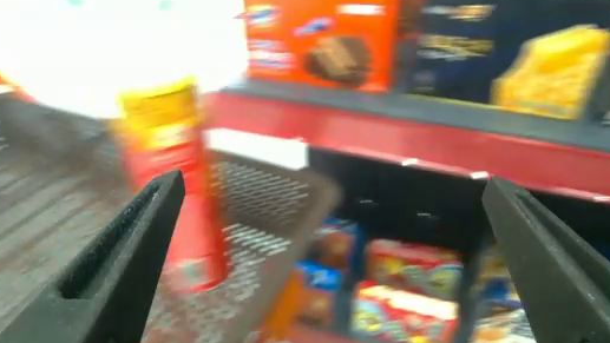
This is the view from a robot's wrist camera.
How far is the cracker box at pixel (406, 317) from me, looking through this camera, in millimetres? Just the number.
554
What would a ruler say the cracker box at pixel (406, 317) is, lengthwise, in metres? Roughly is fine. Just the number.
0.15
